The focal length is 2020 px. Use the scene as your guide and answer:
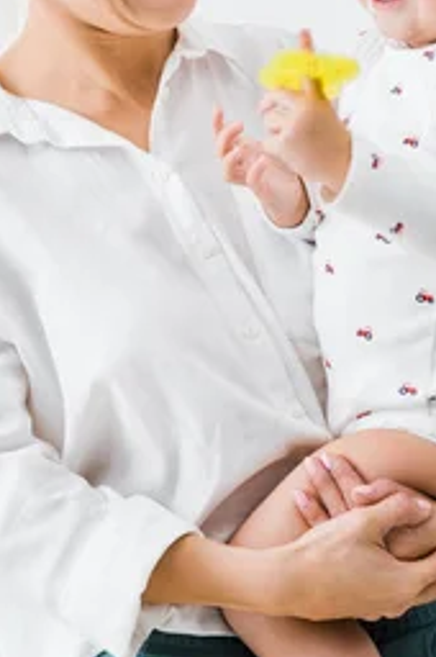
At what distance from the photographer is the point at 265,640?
56.6 inches

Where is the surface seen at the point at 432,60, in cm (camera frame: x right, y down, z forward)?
(16, -20, 148)

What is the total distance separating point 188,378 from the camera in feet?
4.70

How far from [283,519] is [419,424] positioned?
120 millimetres

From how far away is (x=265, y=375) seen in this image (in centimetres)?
148

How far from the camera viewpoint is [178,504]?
4.80ft

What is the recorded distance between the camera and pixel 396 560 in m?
1.42

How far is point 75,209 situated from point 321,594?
12.9 inches

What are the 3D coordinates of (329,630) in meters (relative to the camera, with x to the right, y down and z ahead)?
(0.08, 0.21, 1.42)

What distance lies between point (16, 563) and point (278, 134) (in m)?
0.37

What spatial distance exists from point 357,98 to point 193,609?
0.41 m

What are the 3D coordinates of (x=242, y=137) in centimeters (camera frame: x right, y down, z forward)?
(2, -13, 137)

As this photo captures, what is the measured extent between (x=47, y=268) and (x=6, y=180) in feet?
0.24

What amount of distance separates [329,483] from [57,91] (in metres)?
0.36

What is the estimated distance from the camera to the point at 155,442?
1.45 m

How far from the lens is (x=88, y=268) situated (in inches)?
56.6

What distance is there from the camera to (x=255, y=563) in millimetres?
1379

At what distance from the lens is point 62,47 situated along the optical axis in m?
1.52
